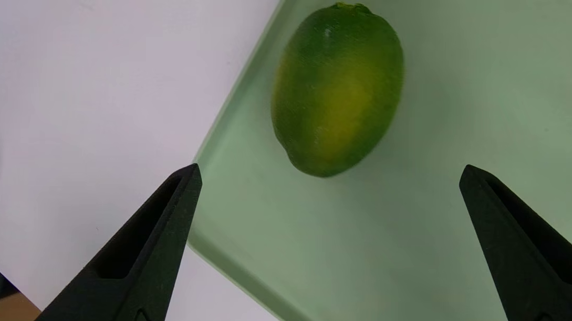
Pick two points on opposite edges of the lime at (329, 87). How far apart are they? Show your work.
True size ≈ 6.2 cm
Opposite edges: (277, 70), (396, 109)
Size in the image = √((396 - 277)² + (109 - 70)²) = 125 px
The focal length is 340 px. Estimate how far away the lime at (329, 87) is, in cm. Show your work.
Distance = focal length × true size / size in the image = 340 × 6.2 / 125 = 16.9 cm
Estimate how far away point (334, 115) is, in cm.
15.8
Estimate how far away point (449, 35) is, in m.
0.192
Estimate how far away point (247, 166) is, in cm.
23.6
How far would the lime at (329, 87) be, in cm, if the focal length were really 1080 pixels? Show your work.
Distance = focal length × true size / size in the image = 1080 × 6.2 / 125 = 53.6 cm
